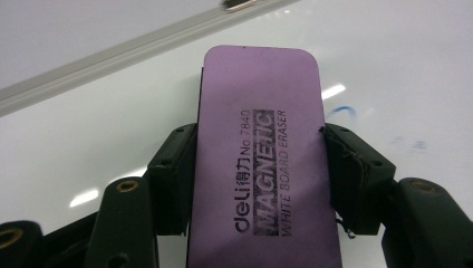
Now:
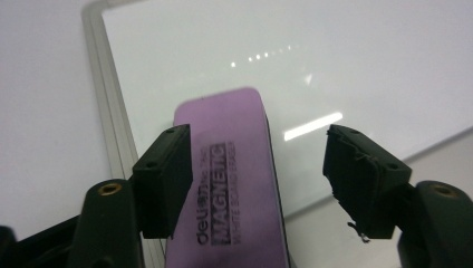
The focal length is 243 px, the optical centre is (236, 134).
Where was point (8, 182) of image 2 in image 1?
out of view
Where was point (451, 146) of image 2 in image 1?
out of view
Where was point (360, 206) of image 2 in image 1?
on the gripper
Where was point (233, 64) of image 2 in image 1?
out of view
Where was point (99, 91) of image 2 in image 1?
out of view
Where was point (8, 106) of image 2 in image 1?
out of view
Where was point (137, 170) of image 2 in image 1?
on the gripper
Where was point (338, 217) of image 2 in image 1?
out of view
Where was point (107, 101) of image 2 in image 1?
out of view
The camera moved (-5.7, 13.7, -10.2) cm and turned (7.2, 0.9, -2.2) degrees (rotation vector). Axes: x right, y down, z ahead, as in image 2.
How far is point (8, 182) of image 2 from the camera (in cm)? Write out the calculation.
Match in image 1: out of view, so can't triangulate
Depth ≈ 15.7 cm
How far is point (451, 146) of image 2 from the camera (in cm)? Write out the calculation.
Match in image 1: out of view, so can't triangulate
Depth ≈ 15.8 cm
